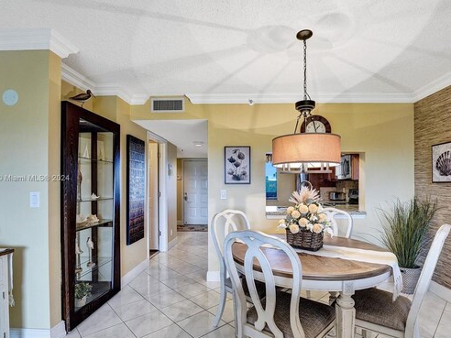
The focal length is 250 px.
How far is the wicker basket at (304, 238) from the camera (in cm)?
194.1
